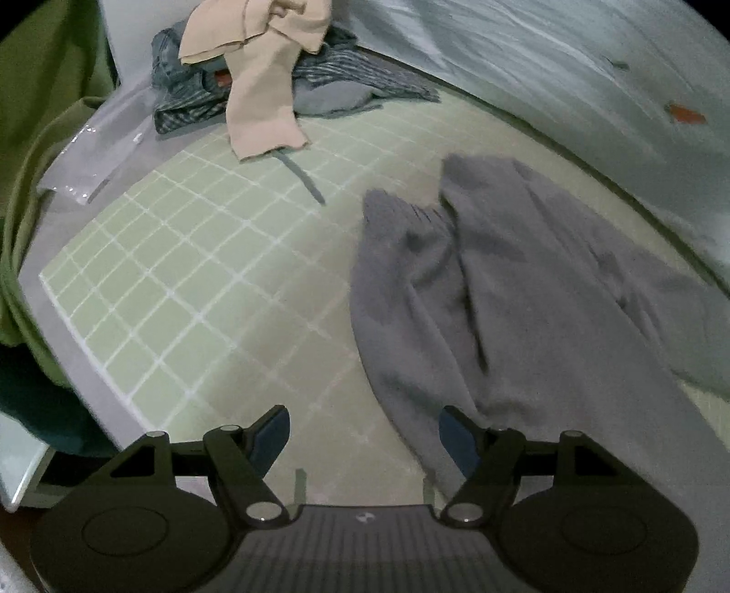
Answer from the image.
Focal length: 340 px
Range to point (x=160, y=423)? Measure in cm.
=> about 19.8cm
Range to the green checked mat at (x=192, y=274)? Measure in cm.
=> about 25.5cm
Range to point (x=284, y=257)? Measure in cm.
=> about 27.4cm
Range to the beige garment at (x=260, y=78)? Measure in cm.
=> about 31.5cm
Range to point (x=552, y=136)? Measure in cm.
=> about 44.4cm
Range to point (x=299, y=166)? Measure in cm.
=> about 33.2cm
